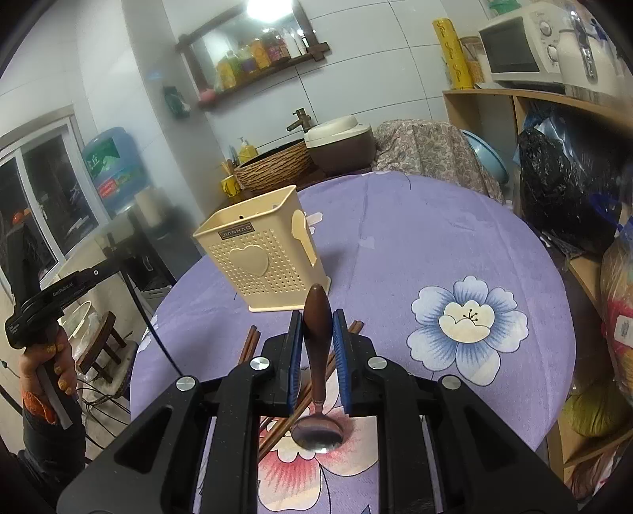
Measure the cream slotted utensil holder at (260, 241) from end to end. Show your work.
Real size: about 16.7 cm
Endpoints: (241, 202), (281, 310)
Apparent size = sqrt((281 - 241)^2 + (310 - 202)^2) = 115 px
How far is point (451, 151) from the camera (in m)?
0.69
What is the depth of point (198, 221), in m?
1.10
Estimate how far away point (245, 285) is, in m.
0.34
